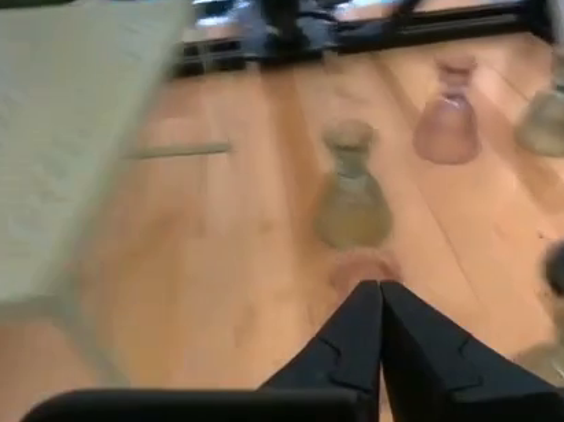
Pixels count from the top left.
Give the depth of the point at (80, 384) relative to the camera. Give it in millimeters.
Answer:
Around 321 millimeters.
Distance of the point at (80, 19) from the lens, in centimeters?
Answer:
Around 38.0 centimeters.
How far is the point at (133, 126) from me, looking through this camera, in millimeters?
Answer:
Around 250 millimeters.
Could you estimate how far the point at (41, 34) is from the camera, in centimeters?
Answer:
Around 36.5 centimeters.
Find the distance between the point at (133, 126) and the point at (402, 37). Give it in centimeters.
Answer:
Around 50.5 centimeters.
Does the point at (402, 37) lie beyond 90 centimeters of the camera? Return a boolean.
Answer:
False
